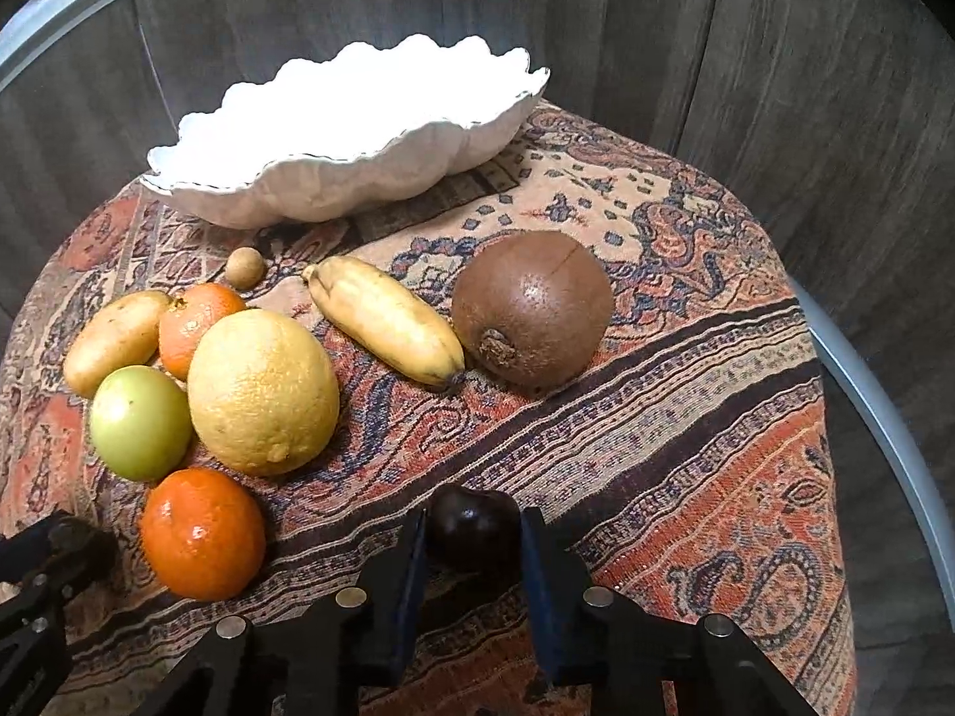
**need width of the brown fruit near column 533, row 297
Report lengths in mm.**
Maybe 54 mm.

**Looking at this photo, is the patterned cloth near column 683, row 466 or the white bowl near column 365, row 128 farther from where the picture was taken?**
My answer is the white bowl.

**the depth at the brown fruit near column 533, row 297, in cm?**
It's 12.4 cm away.

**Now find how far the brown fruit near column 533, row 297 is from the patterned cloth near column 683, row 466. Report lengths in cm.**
The distance is about 8.4 cm.

